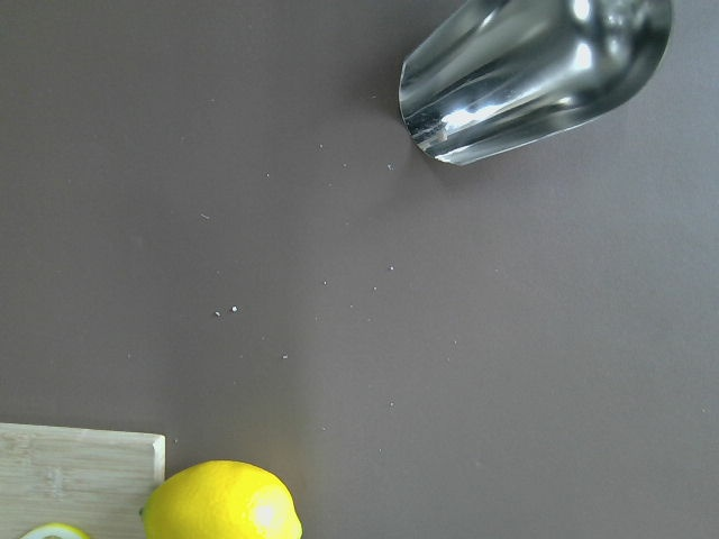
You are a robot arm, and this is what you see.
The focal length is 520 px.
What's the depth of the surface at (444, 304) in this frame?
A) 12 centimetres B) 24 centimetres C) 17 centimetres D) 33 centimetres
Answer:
D
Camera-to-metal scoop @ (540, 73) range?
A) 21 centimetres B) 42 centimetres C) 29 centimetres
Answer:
C
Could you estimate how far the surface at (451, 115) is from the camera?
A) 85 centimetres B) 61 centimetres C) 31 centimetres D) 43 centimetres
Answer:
C
